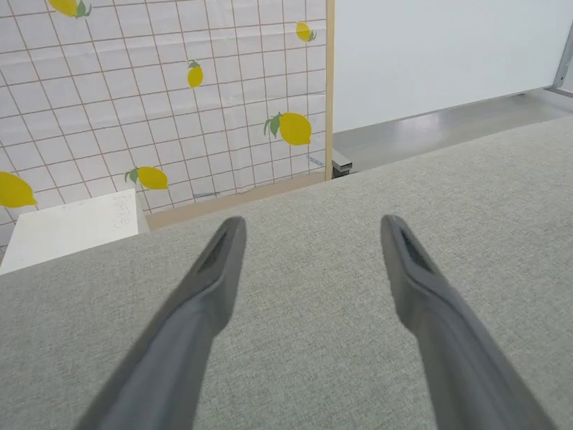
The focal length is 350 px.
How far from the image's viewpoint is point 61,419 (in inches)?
6.23

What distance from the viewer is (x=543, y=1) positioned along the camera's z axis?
3.627 feet

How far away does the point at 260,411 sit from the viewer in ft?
0.508

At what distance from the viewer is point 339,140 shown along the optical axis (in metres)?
1.110

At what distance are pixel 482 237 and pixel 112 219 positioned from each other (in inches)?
24.64

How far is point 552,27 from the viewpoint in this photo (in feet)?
3.918

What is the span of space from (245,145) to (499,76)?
3.457 feet

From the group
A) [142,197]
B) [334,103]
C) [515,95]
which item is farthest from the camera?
[515,95]

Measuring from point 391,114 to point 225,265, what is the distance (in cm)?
114.8

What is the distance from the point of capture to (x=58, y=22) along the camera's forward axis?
534 mm

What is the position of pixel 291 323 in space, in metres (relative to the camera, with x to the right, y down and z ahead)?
(0.003, 0.059, 0.191)

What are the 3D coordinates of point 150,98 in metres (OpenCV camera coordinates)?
(-0.256, -0.222, 0.652)

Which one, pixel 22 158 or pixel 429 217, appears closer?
pixel 429 217

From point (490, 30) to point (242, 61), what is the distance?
92.7 cm

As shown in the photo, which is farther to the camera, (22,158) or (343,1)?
(343,1)

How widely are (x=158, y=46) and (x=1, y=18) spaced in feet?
0.743

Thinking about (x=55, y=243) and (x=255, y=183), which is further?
(x=255, y=183)

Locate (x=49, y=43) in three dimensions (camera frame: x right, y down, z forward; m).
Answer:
(-0.381, -0.276, 0.546)

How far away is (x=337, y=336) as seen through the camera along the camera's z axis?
182mm

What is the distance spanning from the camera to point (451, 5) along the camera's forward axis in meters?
0.979

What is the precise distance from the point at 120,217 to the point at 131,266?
46.1 cm

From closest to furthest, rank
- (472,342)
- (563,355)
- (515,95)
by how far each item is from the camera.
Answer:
(472,342) < (563,355) < (515,95)

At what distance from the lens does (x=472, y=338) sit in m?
0.064
